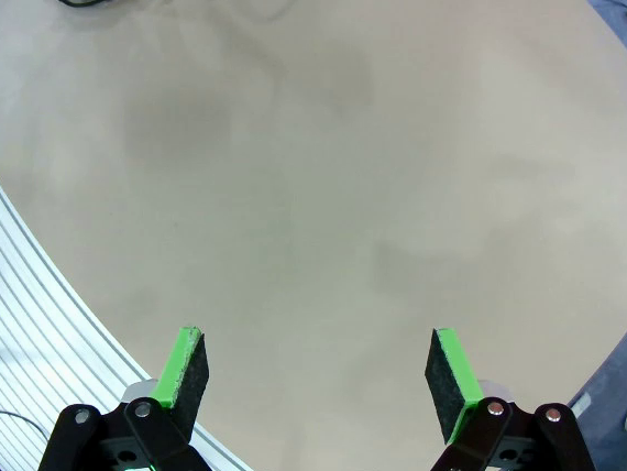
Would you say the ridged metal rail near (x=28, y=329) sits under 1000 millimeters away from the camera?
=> yes
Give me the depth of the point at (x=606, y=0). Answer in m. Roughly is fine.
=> approx. 1.13 meters
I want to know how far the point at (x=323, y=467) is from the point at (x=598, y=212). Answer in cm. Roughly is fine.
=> approx. 36 centimeters
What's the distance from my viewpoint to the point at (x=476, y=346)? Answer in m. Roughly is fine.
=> approx. 0.33 meters
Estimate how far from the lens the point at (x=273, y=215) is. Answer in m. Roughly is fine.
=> approx. 0.33 meters
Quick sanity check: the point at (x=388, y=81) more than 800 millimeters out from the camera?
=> no
